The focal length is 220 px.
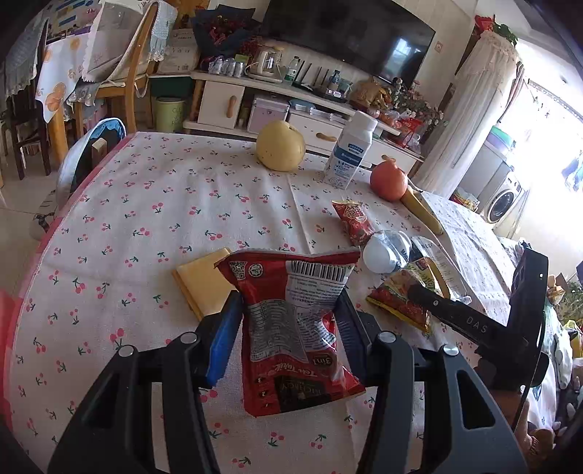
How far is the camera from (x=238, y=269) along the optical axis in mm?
110

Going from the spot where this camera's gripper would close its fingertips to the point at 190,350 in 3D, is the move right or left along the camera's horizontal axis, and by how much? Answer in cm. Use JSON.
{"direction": "left", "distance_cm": 3.4}

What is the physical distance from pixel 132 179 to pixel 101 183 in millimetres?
49

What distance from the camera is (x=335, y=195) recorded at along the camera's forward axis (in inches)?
13.95

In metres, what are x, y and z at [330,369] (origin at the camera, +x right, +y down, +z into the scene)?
(0.020, 0.061, 0.089)

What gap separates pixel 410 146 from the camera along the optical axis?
1482 mm

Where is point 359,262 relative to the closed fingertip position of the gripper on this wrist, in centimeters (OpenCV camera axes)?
(8.8, -0.5, 13.4)

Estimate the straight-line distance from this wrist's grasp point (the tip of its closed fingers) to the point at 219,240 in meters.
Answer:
0.120

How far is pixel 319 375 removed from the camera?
8.8cm

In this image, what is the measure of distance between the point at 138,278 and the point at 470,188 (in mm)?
2632

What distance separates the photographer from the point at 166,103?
42.32 inches

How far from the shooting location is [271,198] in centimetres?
29.4

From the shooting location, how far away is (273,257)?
0.111m

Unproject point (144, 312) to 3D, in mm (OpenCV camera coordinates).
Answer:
(-115, 60, 146)

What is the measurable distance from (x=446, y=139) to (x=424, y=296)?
72.30 inches

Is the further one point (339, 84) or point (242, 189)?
point (339, 84)

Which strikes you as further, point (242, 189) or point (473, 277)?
point (473, 277)

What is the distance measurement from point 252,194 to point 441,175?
1851mm

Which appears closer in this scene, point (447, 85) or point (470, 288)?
point (470, 288)

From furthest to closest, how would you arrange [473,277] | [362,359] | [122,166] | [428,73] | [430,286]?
[428,73] → [473,277] → [122,166] → [430,286] → [362,359]

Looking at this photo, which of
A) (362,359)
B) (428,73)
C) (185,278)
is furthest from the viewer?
(428,73)

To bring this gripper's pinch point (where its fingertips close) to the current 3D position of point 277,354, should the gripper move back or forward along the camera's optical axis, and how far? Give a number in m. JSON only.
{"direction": "back", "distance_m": 0.037}

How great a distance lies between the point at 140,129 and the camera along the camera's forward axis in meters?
1.161

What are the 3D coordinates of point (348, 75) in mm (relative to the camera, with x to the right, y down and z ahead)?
(450, -1219, 1304)

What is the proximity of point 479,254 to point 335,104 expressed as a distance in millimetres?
1224

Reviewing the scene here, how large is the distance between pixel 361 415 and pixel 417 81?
6.839 feet

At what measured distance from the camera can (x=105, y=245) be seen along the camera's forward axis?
0.554ft
